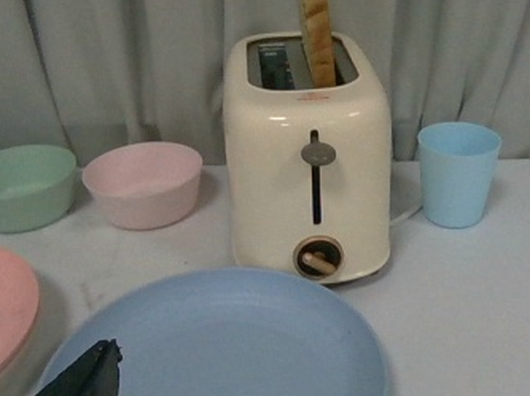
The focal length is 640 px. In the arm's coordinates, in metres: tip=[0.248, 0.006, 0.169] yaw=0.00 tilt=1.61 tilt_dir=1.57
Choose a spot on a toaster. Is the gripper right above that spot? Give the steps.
Toaster: pixel (309, 150)
Going straight down, the gripper lands: below the image
Error right in the image ≈ -0.008 m
Error up in the image ≈ 0.335 m
Image right, in the arm's axes = (cos(yaw), sin(yaw)) = (cos(0.00), sin(0.00)) = (1.000, 0.000)
Image up, in the arm's axes = (-sin(yaw), cos(yaw)) = (0.000, 1.000)
Move = error right × image right + error up × image up = -0.008 × (1.000, 0.000) + 0.335 × (0.000, 1.000) = (-0.008, 0.335) m
Goal = tip + move = (0.248, 0.006) + (-0.008, 0.335) = (0.240, 0.341) m
Distance to move = √((-0.008)² + 0.335²) = 0.335 m
Lined up (within 0.02 m)? 0.335 ≥ 0.02, so no
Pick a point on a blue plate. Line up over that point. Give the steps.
Blue plate: pixel (257, 377)
Going straight down, the gripper lands: below the image
Error right in the image ≈ -0.048 m
Error up in the image ≈ 0.256 m
Image right, in the arm's axes = (cos(yaw), sin(yaw)) = (cos(0.00), sin(0.00)) = (1.000, 0.000)
Image up, in the arm's axes = (-sin(yaw), cos(yaw)) = (0.000, 1.000)
Move = error right × image right + error up × image up = -0.048 × (1.000, 0.000) + 0.256 × (0.000, 1.000) = (-0.048, 0.256) m
Goal = tip + move = (0.248, 0.006) + (-0.048, 0.256) = (0.200, 0.262) m
Distance to move = √((-0.048)² + 0.256²) = 0.260 m
Lined up already (within 0.02 m)? 0.260 ≥ 0.02, so no
